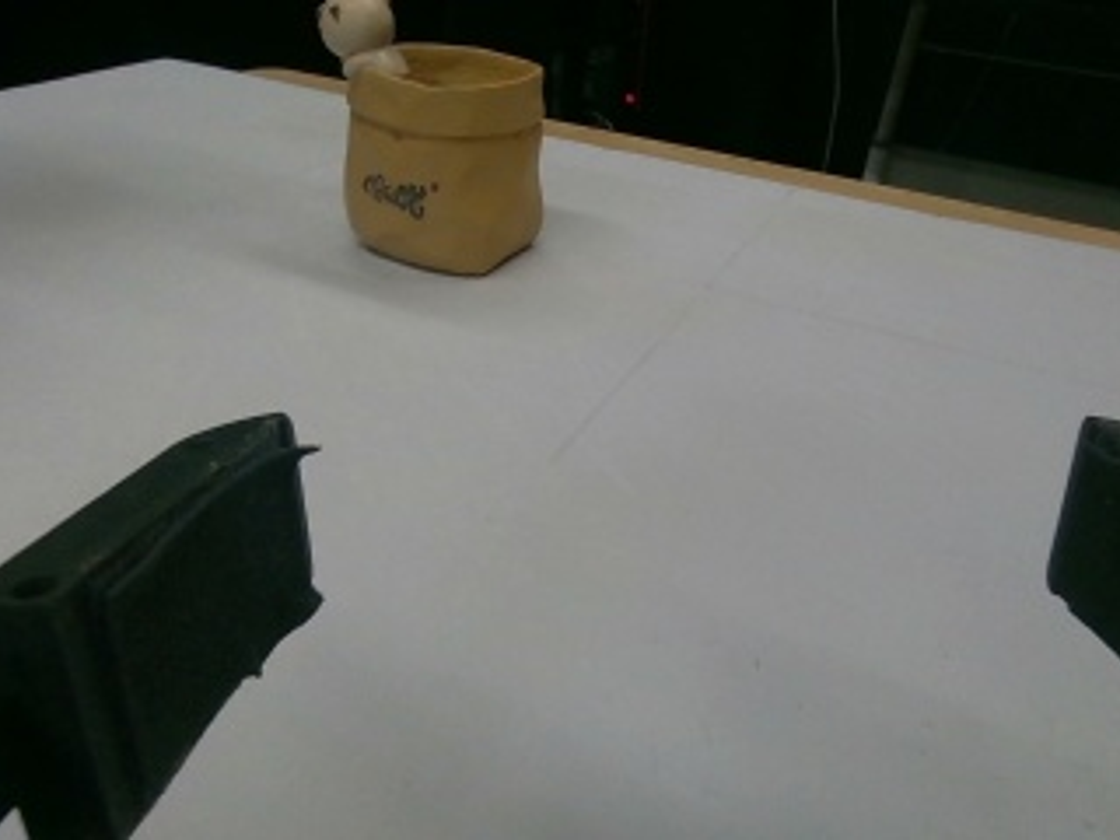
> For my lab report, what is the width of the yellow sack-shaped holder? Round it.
roughly 3in
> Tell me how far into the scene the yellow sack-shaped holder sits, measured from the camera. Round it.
roughly 12in
